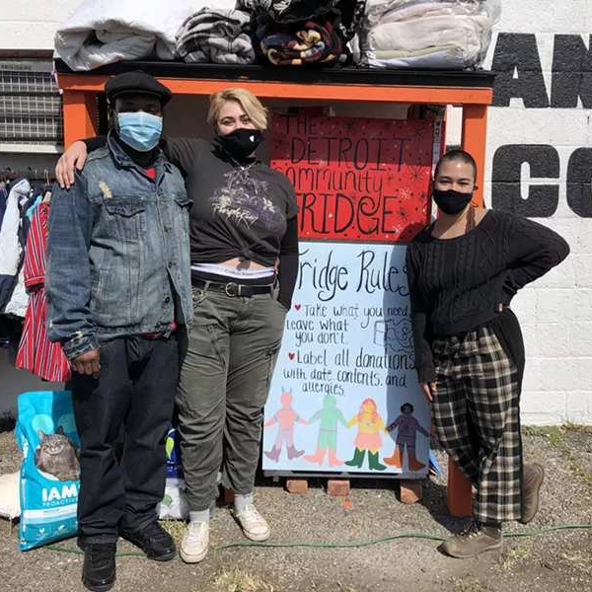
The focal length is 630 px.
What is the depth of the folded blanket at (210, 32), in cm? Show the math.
Opposite edges: (175, 42), (252, 43)
True size ≈ 35.9 cm
Apparent size = √((252 − 175)² + (43 − 42)²) = 77 px
Distance from the camera = focal length × true size ÷ apparent size = 630 × 35.9 ÷ 77 = 293.7 cm
